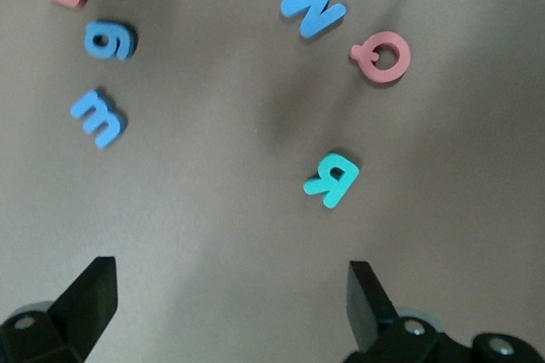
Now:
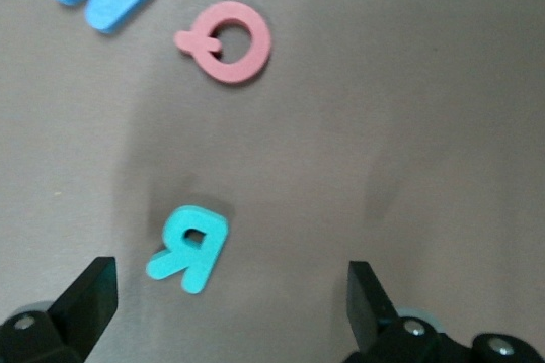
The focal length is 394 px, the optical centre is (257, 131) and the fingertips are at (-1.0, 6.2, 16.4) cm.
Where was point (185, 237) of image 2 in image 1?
[331, 172]
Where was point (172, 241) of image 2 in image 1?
[323, 172]
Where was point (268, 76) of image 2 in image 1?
[402, 82]
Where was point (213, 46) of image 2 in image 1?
[373, 57]
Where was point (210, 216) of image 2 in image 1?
[348, 163]
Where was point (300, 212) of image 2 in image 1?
[404, 172]
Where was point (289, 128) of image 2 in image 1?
[407, 117]
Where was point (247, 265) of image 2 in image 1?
[364, 198]
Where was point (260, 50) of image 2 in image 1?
[402, 65]
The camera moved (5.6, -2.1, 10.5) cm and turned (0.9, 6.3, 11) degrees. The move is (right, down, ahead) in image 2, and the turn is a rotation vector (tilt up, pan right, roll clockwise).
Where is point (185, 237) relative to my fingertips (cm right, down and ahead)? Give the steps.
In image 1: (331, 172)
Lens distortion: small
Corrected for the turn = (331, 172) rotated by (-0.9, -6.3, -11) degrees = (294, 167)
Shift in x = 294 - 185 = 109 px
Pixels from centre = 294 - 257 = 37 px
Depth = (focal length * move right - pixels from centre * move ahead) / shift = (394 * 5.6 - 37 * 10.5) / 109 = (2206.4 - 388.5) / 109 = 1817.9 / 109 = 16.7 cm
Right of the camera = (x - centre x) * depth / focal length = (185 - 257) * 16.7 / 394 = -3.1 cm
Down from the camera = (y - centre y) * depth / focal length = (237 - 131) * 16.7 / 394 = 4.5 cm
From the fingertips = (right, down, depth) - fingertips = (-3.1, 4.5, 16.7) - (-1.0, 6.2, 16.4) = (-2.1, -1.7, 0.3) cm
Is that point where the fingertips would close? maybe
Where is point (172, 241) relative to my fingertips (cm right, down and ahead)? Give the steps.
In image 1: (323, 172)
Lens distortion: small
Corrected for the turn = (323, 172) rotated by (-0.9, -6.3, -11) degrees = (287, 169)
Shift in x = 287 - 172 = 115 px
Pixels from centre = 287 - 257 = 30 px
Depth = (focal length * move right - pixels from centre * move ahead) / shift = (394 * 5.6 - 30 * 10.5) / 115 = (2206.4 - 315) / 115 = 1891.4 / 115 = 16.4 cm
Right of the camera = (x - centre x) * depth / focal length = (172 - 257) * 16.4 / 394 = -3.5 cm
Down from the camera = (y - centre y) * depth / focal length = (241 - 131) * 16.4 / 394 = 4.6 cm
From the fingertips = (right, down, depth) - fingertips = (-3.5, 4.6, 16.4) - (-1.0, 6.2, 16.4) = (-2.5, -1.6, 0.0) cm
Is that point where the fingertips would close? maybe
